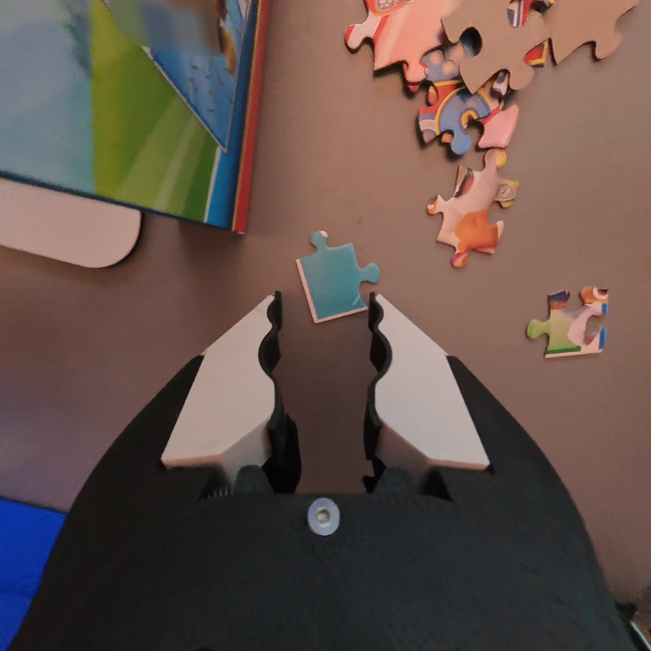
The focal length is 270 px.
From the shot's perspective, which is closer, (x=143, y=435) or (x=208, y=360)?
(x=143, y=435)

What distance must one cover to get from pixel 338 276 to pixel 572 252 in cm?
13.1

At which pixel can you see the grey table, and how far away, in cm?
[335, 158], 14.3 cm

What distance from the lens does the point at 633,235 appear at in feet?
0.488

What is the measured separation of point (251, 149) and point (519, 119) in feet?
0.442

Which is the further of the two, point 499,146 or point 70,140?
point 499,146

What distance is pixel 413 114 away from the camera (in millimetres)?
138

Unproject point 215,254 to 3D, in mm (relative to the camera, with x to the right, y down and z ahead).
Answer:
(-63, -41, 157)

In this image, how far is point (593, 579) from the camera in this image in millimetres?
45

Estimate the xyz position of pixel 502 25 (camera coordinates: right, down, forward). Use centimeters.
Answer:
(7.8, -13.3, 12.1)

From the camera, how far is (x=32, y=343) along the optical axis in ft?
0.568

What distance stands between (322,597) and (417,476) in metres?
0.033

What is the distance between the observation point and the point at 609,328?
162mm

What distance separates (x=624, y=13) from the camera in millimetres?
124

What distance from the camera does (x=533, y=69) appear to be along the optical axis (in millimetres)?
131

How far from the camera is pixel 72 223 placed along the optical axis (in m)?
0.152

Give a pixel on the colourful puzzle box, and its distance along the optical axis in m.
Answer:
(140, 122), 0.062 m

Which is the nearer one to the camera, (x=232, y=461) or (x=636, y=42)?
(x=232, y=461)

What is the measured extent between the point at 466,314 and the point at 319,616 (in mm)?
157
